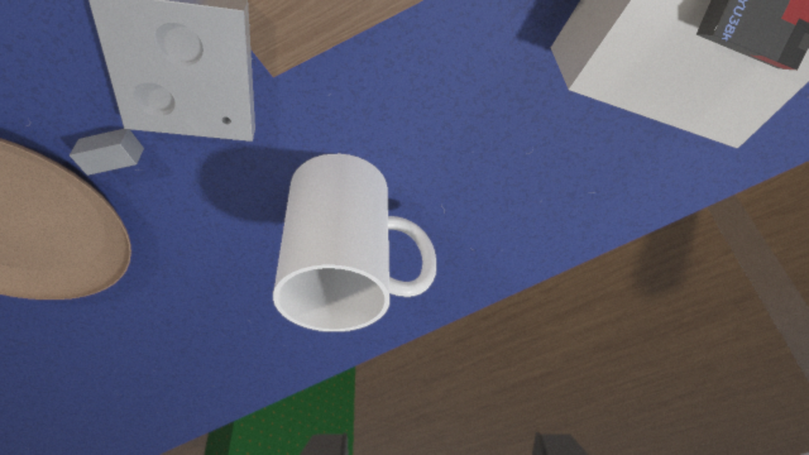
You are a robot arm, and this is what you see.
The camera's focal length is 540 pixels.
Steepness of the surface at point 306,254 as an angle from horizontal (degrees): 90
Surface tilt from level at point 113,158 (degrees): 0
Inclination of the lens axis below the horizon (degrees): 42
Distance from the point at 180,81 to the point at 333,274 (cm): 16.5
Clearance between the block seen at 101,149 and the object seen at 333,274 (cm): 10.2
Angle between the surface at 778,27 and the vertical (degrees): 62
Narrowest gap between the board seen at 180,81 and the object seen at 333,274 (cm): 4.2
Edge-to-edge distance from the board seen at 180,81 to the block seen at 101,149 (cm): 1.0
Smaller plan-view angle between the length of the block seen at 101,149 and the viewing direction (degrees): 79
